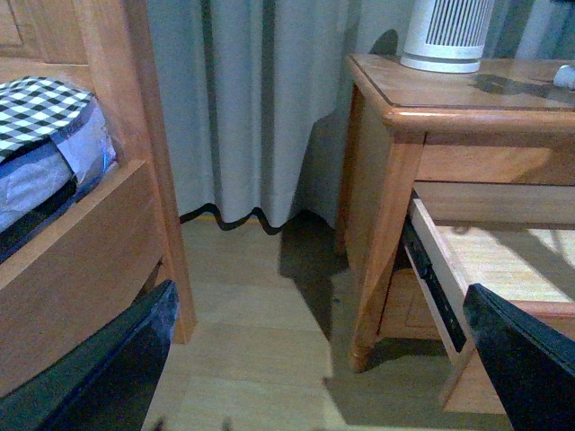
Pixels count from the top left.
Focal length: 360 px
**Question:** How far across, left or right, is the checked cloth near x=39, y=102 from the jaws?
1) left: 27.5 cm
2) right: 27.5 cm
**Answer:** 1

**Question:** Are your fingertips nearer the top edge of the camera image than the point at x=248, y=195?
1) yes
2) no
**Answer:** 2

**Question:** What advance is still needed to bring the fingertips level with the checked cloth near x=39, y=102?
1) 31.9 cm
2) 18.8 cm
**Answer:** 1

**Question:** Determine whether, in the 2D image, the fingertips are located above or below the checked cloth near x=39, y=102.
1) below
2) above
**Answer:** 1

